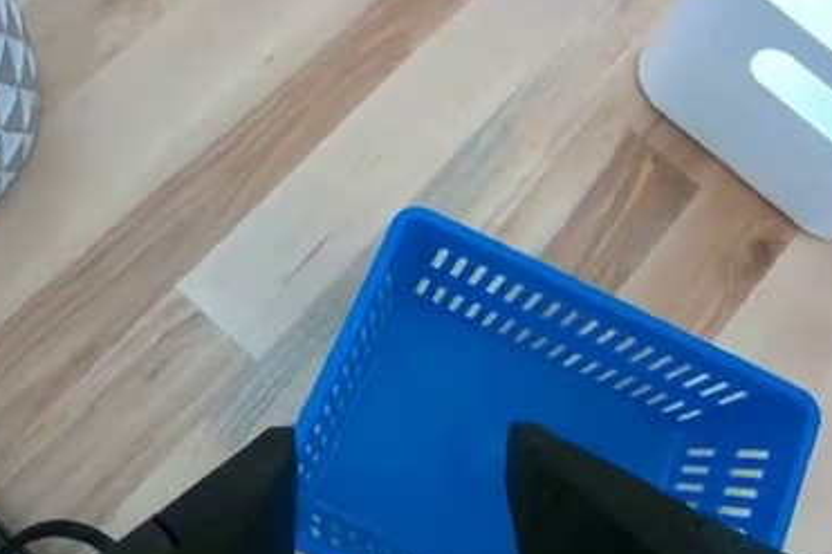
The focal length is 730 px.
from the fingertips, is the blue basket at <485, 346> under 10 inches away Yes.
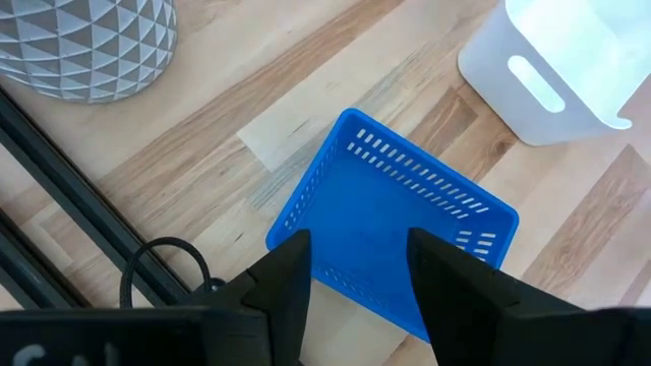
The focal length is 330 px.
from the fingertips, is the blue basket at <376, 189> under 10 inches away Yes.
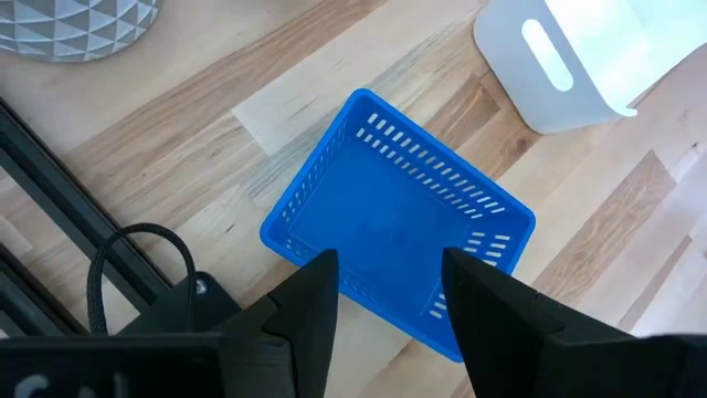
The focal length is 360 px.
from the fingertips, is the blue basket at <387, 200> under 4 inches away No.
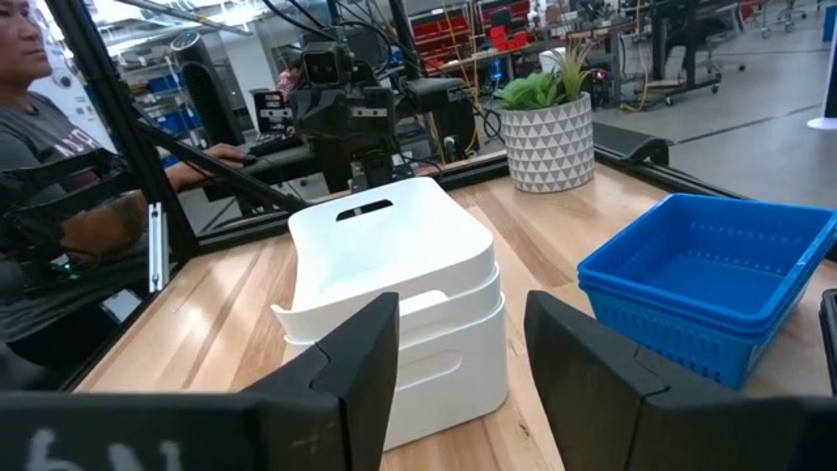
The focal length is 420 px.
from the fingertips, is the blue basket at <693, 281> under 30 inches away Yes.
